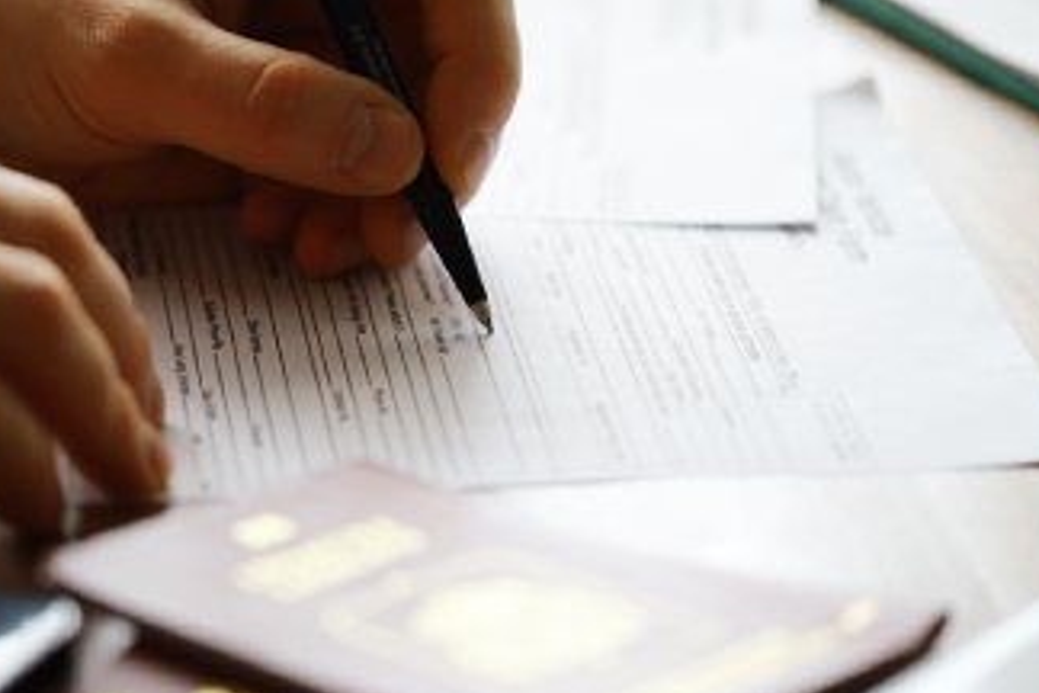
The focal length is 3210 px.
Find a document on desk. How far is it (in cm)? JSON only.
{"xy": [569, 357], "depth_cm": 57.6}
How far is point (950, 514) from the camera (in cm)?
52.8
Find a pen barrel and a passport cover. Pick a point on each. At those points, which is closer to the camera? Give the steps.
Pen barrel: pixel (389, 78), depth ≈ 60.9 cm
Passport cover: pixel (492, 630), depth ≈ 46.7 cm
Comparison: 46.7 < 60.9
Answer: passport cover
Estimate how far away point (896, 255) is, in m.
0.621
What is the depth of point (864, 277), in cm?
61.0
